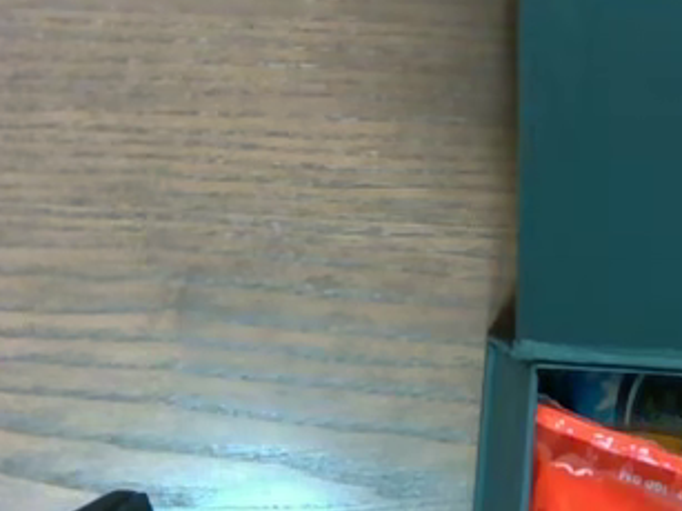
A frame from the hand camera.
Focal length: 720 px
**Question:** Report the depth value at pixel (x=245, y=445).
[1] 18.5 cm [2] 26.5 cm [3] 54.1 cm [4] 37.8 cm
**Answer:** [2]

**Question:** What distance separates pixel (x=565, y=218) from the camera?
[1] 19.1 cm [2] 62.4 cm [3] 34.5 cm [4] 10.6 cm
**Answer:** [1]

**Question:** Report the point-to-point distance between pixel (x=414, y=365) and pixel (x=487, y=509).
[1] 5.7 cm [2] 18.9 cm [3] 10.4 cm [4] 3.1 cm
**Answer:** [1]

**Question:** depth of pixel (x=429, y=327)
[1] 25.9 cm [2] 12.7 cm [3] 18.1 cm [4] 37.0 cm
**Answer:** [1]

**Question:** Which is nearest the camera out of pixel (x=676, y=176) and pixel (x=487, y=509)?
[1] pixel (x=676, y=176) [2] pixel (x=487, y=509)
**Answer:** [1]

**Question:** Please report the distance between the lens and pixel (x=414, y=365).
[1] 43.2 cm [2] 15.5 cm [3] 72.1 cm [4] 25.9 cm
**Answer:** [4]

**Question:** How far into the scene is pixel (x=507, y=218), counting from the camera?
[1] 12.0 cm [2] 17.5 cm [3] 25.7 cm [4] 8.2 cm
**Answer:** [3]

